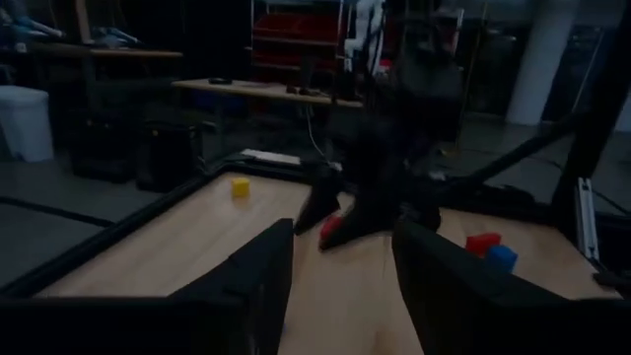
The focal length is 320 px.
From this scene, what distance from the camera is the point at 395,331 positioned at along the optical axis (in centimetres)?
36.0

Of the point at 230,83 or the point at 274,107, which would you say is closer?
the point at 230,83

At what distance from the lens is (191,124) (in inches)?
98.70

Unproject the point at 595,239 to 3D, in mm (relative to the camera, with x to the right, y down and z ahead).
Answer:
(490, 103, 555)

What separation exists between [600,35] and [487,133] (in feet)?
6.657

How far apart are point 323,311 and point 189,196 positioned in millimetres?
386

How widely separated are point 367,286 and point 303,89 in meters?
2.939

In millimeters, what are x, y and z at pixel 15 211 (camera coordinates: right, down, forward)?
(-2018, 208, 2109)

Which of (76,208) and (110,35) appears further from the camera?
(110,35)

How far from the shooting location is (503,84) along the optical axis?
15.690 ft

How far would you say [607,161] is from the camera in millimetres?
4285

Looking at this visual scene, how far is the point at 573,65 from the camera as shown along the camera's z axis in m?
4.694

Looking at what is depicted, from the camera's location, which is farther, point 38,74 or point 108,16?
point 108,16

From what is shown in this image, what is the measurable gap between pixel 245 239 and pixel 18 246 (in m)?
2.041

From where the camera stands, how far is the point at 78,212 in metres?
2.156

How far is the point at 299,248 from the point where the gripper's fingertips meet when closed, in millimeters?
400

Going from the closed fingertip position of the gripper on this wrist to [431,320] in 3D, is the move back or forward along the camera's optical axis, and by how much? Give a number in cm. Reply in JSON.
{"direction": "back", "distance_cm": 3.0}

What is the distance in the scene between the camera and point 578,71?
470.7cm

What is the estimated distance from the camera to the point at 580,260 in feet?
1.738

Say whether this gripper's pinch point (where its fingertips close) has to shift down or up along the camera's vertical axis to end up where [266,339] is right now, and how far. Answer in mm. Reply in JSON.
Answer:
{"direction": "down", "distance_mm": 18}

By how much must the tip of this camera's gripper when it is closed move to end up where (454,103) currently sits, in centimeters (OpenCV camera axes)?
(12.4, -9.5, 20.2)

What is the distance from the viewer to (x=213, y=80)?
3219mm

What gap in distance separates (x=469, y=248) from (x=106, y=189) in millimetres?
2764

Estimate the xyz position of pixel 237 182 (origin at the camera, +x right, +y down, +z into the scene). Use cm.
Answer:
(-16.4, 0.5, 64.9)

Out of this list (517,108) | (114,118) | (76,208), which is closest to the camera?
(76,208)

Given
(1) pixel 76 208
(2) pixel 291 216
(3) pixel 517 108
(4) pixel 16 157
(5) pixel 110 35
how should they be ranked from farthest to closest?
1. (3) pixel 517 108
2. (5) pixel 110 35
3. (4) pixel 16 157
4. (1) pixel 76 208
5. (2) pixel 291 216

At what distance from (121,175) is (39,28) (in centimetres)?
183.3
